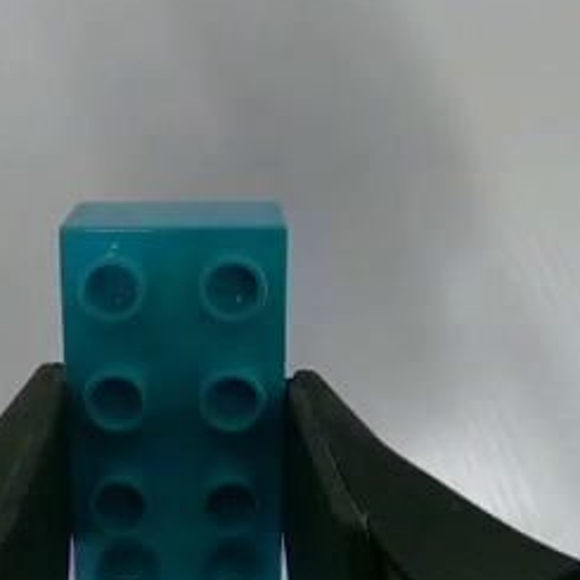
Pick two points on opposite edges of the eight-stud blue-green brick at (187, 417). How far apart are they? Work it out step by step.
Real size ≈ 2.9 cm
Opposite edges: (72, 417), (280, 417)
Size in pixels = 280 - 72 = 208 px
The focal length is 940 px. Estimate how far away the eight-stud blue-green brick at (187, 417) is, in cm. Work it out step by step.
Depth = focal length × real size / size in pixels = 940 × 2.9 / 208 = 13.1 cm
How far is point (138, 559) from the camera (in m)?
0.133
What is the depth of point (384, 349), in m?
0.311
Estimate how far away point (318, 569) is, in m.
0.104
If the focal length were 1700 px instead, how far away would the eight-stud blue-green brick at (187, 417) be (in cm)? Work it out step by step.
Depth = focal length × real size / size in pixels = 1700 × 2.9 / 208 = 23.7 cm
